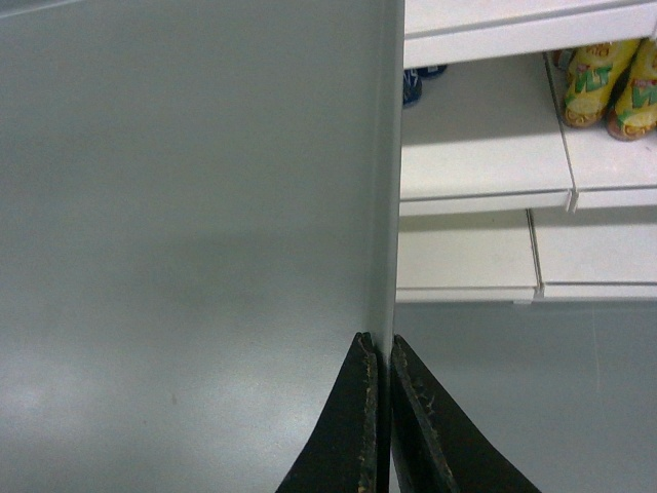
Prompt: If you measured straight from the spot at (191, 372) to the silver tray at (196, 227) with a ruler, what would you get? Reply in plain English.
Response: Approximately 43 millimeters.

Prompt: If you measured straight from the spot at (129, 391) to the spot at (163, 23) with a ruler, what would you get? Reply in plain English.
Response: Approximately 147 millimeters.

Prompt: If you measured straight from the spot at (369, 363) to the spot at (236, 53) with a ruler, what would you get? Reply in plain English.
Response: Approximately 124 millimeters.

